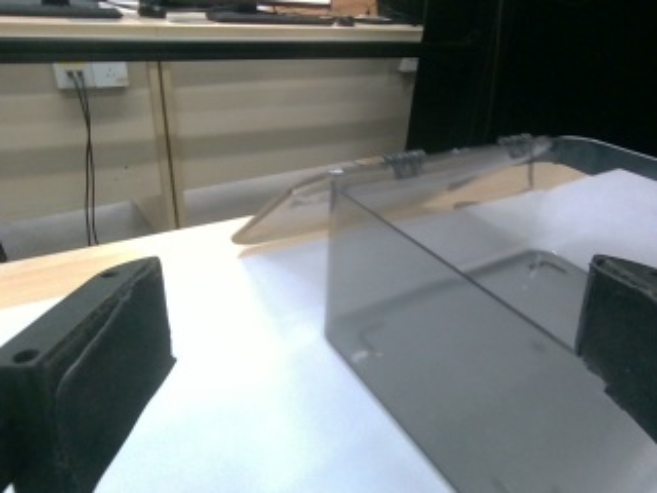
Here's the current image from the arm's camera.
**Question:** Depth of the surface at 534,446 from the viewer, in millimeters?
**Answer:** 148

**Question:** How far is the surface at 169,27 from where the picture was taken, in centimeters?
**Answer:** 112.5

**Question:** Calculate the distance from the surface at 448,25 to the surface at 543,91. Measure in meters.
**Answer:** 0.341

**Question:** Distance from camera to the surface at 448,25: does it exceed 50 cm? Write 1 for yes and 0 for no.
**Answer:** 1

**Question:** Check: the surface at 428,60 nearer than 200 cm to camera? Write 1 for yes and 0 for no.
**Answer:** 1

